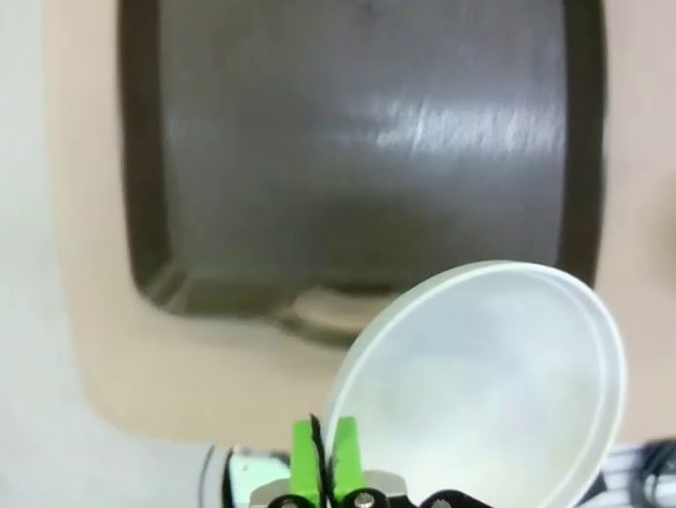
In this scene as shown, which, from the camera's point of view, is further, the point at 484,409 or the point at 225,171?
the point at 225,171

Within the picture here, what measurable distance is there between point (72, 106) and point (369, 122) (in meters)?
0.186

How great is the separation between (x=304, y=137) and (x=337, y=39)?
0.199 feet

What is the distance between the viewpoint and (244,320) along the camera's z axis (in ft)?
1.052

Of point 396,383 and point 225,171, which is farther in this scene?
point 225,171

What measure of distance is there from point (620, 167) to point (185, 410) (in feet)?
1.164

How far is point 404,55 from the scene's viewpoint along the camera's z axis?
274mm

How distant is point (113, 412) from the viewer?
33.7 cm

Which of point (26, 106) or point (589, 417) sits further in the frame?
point (26, 106)

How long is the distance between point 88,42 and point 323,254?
0.200m

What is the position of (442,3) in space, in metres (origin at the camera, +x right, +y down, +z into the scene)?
(0.064, -0.146, 0.266)

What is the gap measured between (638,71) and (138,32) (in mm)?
331

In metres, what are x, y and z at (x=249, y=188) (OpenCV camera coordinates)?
(-0.053, -0.039, 0.293)

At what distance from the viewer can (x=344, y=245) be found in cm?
30.5

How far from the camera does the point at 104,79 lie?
274 millimetres

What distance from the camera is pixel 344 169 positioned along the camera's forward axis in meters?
0.293

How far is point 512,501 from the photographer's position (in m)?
0.169

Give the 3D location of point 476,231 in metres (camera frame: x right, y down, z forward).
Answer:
(0.088, -0.014, 0.309)

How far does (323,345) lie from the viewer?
0.329 m

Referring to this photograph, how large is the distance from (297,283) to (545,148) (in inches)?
7.12

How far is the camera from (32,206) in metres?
0.326
